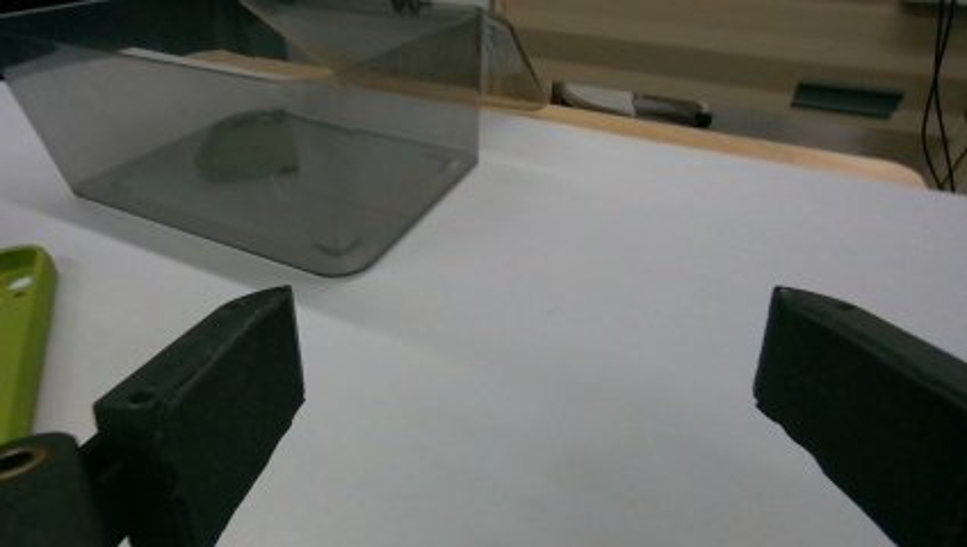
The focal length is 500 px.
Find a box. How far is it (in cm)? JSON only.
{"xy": [256, 119], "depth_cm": 20.3}
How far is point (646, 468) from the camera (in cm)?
17.1
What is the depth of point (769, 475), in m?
0.169
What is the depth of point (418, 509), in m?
0.159
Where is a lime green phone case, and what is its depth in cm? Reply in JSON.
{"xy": [28, 274], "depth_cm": 24.7}
